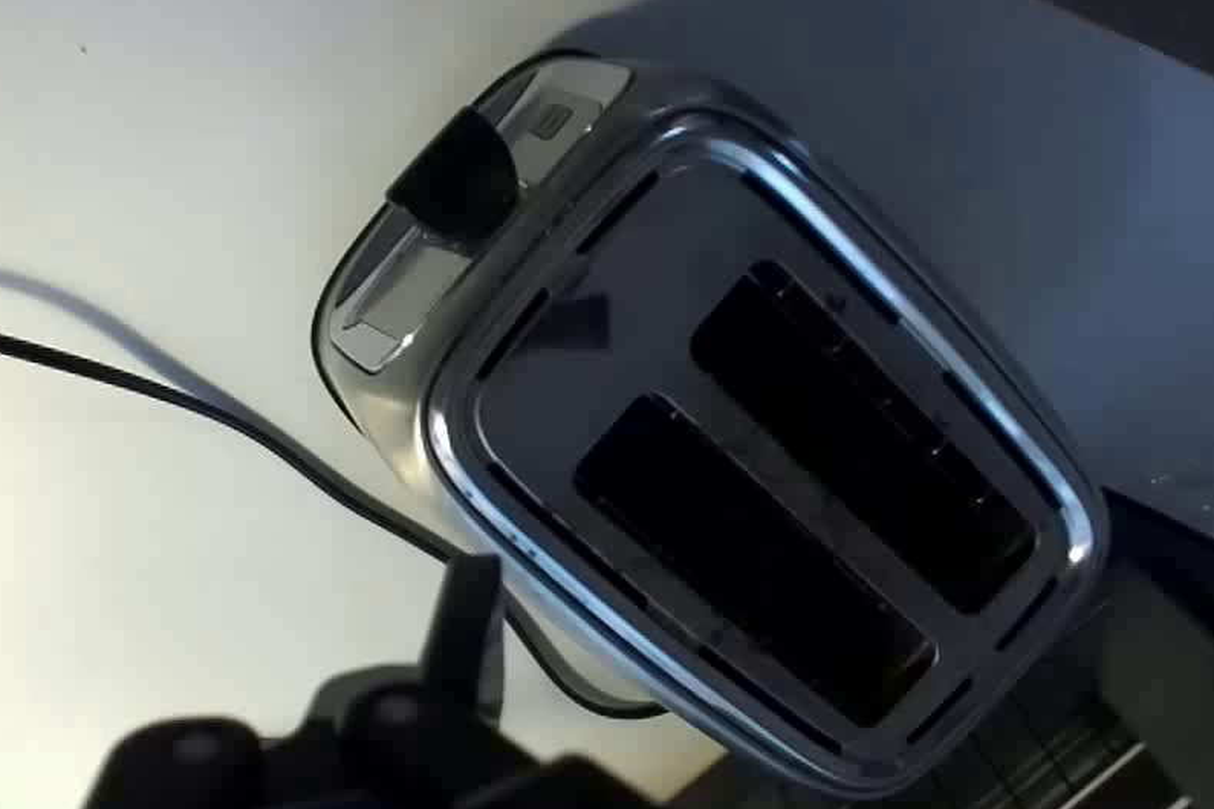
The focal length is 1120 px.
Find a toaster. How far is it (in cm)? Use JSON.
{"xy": [653, 358], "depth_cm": 31.7}
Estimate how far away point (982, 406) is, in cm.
34.2
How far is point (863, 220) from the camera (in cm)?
32.1
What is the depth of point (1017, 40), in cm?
50.0
